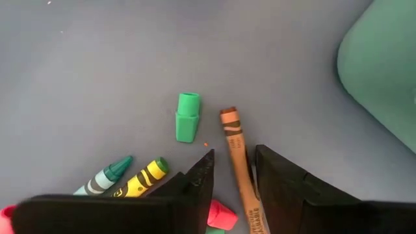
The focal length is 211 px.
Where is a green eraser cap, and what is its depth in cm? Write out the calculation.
Pixel: (187, 117)
Opposite edges: (185, 142), (189, 93)
Size in pixels = √((189 − 185)² + (142 − 93)²) = 49 px
Real size ≈ 2.3 cm
Depth = focal length × real size / size in pixels = 211 × 2.3 / 49 = 9.9 cm
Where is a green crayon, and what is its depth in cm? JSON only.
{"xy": [104, 175], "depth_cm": 9.3}
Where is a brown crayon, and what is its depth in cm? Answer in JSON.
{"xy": [238, 153], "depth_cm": 9.9}
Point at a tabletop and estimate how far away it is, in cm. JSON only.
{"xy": [97, 71], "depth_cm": 9.9}
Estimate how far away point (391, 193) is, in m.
0.10
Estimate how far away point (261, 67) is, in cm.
10.1
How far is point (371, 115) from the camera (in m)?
0.10
